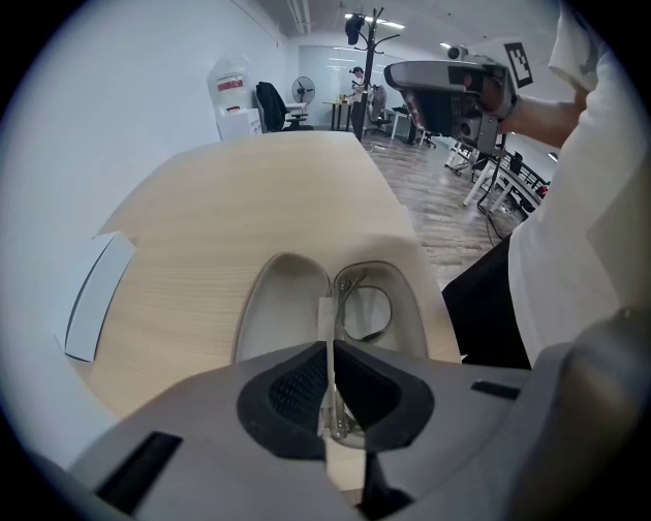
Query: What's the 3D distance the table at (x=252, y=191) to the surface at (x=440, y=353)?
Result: Looks like 415 mm.
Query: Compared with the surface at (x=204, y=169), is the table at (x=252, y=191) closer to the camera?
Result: Yep
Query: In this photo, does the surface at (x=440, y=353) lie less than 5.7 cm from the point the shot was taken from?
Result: Nope
